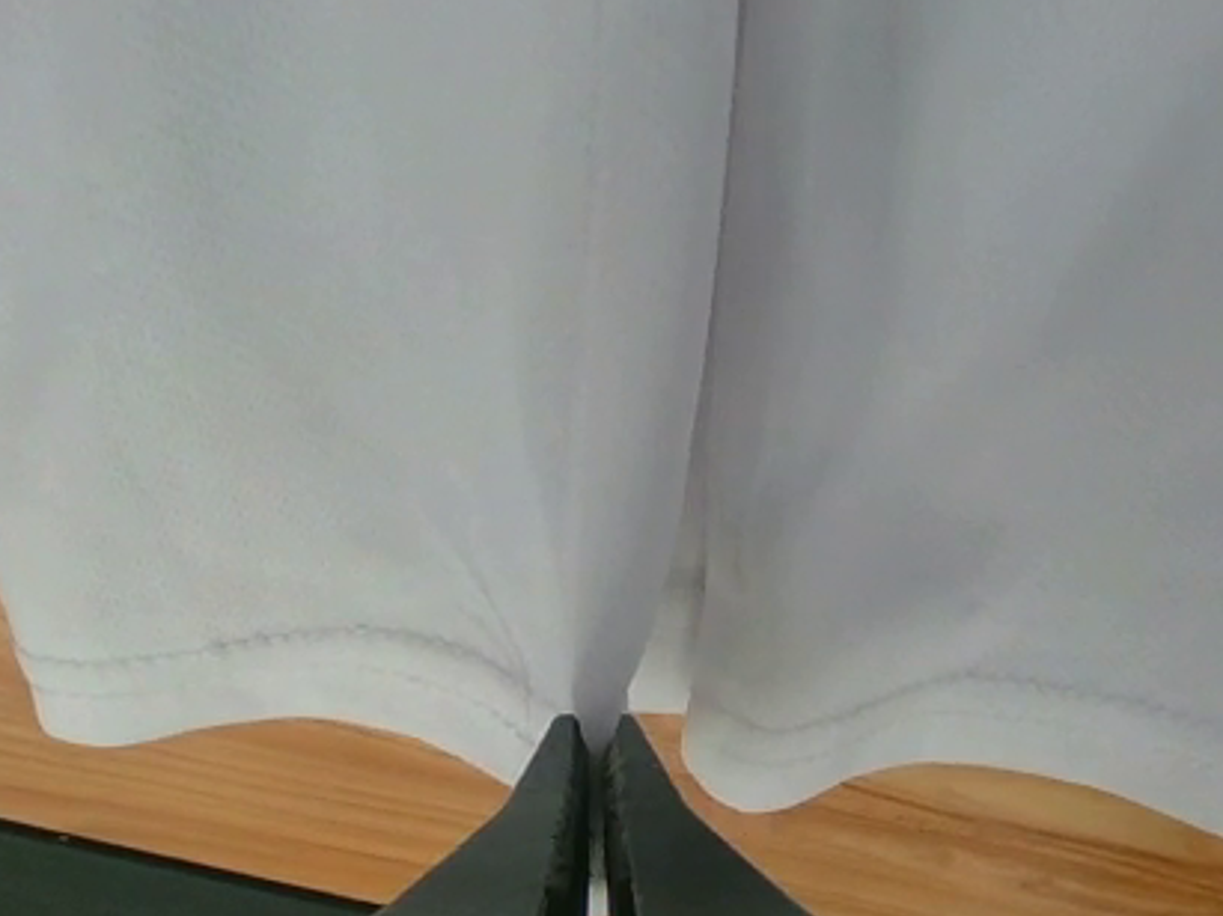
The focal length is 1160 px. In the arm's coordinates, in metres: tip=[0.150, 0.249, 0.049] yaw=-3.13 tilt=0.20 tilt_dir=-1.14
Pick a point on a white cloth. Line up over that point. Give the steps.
White cloth: pixel (415, 328)
Spot straight below the gripper: (609, 677)
Offset right in the picture ~ -0.027 m
Offset up in the picture ~ 0.042 m
Picture right, in the arm's axes = (cos(yaw), sin(yaw)) = (cos(-3.13), sin(-3.13)) = (-1.000, -0.012)
Picture up, in the arm's axes = (-sin(yaw), cos(yaw)) = (0.012, -1.000)
Move = offset right * picture right + offset up * picture up = -0.027 * (-1.000, -0.012) + 0.042 * (0.012, -1.000) = (0.028, -0.042) m
Target = tip + move = (0.150, 0.249) + (0.028, -0.042) = (0.178, 0.207) m
Distance to move = sqrt(0.028**2 + (-0.042)**2) = 0.050 m
Lined up before moving (within 0.02 m)? 0.050 >= 0.02, so no
